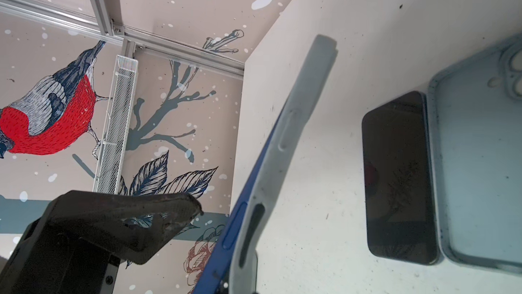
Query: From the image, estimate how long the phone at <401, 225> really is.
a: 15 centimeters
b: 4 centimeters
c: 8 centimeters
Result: a
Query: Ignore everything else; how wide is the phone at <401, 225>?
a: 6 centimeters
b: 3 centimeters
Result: a
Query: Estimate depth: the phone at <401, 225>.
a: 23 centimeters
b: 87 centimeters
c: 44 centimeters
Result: a
